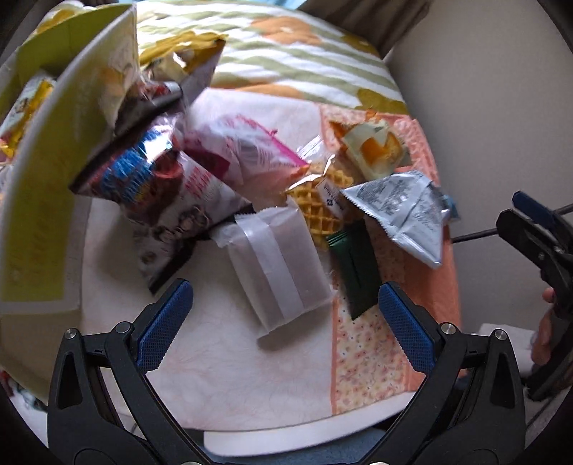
Input: What is the distance between the camera and the spot at pixel column 458, row 234? Tell me briefly.
Output: The depth is 599 millimetres.
Input: From where the camera sits, does the spot at pixel column 407, row 337 lie nearer than the spot at pixel column 309, row 218? (yes/no)
Output: yes
Input: Camera distance of the spot at pixel column 257, row 72? Tell me briefly.
Output: 503 millimetres from the camera.
Input: How far off is the spot at pixel column 407, row 337 from the spot at pixel column 298, row 245? Tell me briefly.
Output: Roughly 113 millimetres in a straight line.
